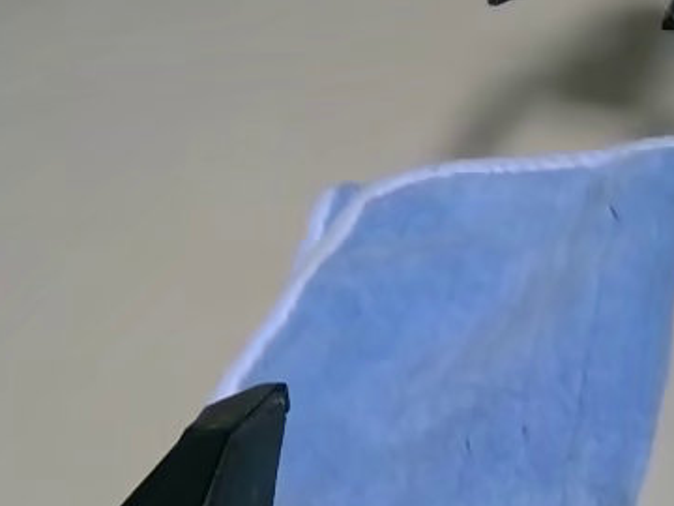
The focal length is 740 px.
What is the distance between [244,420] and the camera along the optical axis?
10.3 cm

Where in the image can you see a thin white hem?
(285, 300)

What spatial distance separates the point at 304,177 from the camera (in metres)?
0.387

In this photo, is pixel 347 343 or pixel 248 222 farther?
pixel 248 222

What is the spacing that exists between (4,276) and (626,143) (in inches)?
12.04

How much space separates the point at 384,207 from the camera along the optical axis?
0.323 m

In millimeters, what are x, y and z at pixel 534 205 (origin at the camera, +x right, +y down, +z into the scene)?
(83, -20, 307)

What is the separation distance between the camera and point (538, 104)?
0.395m

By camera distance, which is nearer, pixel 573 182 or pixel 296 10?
pixel 573 182

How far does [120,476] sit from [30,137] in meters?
0.289

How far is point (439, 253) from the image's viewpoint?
29.7 cm

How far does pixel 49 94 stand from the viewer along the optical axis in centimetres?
52.4

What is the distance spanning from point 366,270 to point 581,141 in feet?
0.468

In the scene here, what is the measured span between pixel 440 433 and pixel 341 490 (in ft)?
0.118

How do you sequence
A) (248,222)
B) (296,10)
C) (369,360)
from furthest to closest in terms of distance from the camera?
(296,10) → (248,222) → (369,360)

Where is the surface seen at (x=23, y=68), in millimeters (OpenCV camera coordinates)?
(-218, -127, 564)

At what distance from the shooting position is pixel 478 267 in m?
0.287

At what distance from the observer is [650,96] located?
0.383m
